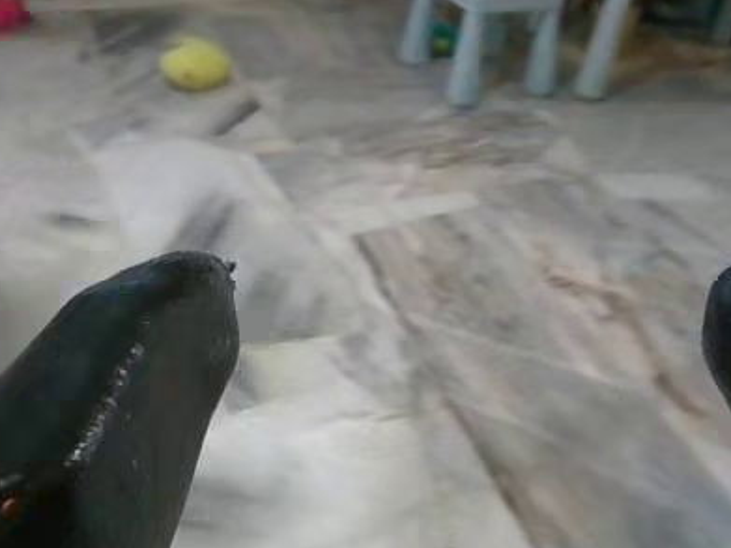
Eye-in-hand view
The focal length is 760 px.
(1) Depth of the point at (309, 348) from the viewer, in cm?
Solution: Its depth is about 119.8 centimetres.
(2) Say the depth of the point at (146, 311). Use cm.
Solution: About 8.0 centimetres from the camera.
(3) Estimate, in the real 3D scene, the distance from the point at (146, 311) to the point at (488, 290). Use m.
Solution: Best guess: 1.275 metres.
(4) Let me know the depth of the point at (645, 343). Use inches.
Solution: About 49.5 inches.
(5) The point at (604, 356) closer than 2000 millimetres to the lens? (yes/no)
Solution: Yes.
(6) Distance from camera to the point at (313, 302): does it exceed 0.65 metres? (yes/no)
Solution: Yes.
